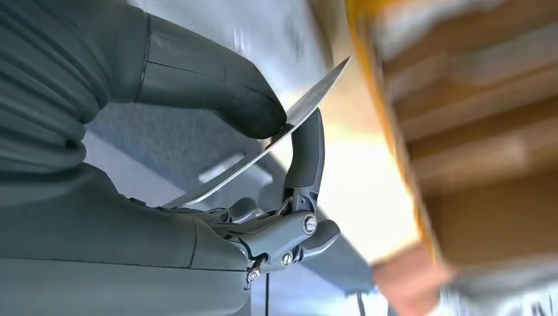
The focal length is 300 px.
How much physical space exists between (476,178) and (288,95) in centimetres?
14.1

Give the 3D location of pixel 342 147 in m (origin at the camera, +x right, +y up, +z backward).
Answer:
(0.061, 0.009, -0.283)

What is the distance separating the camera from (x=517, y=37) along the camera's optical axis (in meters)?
0.122

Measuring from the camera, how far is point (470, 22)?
0.136 metres

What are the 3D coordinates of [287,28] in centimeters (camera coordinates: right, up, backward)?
(0.5, 7.2, -16.3)

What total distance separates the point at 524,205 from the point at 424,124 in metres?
0.107

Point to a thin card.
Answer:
(262, 149)

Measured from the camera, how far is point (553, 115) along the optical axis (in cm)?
14.4

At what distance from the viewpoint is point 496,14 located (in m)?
0.131

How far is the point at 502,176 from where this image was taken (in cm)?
19.8

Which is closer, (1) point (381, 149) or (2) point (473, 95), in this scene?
(2) point (473, 95)

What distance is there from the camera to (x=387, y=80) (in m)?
0.142

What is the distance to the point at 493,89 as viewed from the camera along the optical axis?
0.456 ft

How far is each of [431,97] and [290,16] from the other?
86 mm

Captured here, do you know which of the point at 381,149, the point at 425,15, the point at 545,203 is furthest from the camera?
the point at 381,149

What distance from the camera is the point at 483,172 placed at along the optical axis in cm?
19.7

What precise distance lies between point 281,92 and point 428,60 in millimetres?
91
